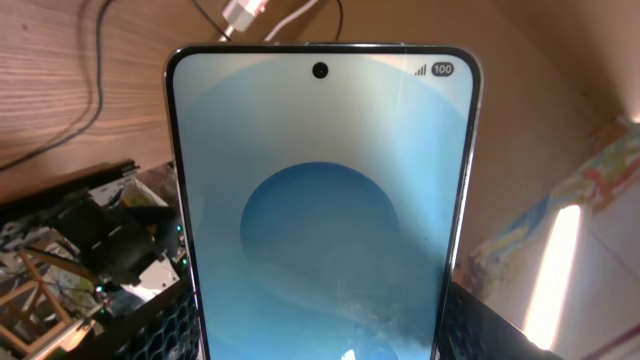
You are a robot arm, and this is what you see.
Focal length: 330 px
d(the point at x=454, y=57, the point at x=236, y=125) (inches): 2.0
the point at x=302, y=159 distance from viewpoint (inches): 3.1
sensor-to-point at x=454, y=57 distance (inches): 2.8
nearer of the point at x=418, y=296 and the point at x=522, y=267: point at x=418, y=296
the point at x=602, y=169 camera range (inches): 86.4
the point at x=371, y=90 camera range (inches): 2.9
